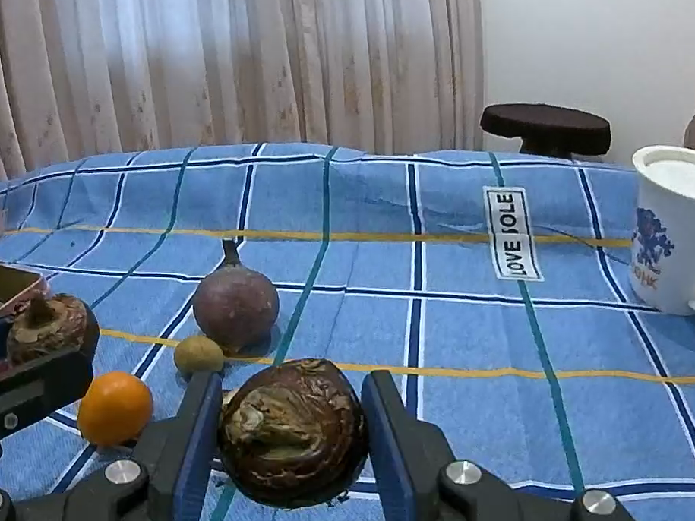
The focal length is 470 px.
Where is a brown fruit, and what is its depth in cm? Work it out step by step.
Position in the image: (234, 300)
Opposite edges: (207, 274), (265, 338)
Apparent size = √((265 - 207)² + (338 - 274)²) = 86 px
Real size ≈ 4.9 cm
Distance = focal length × real size / apparent size = 470 × 4.9 / 86 = 26.8 cm
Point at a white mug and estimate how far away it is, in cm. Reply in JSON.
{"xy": [681, 183], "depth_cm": 21.6}
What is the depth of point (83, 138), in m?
1.098
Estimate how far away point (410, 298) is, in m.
0.301
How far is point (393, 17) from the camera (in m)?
1.765
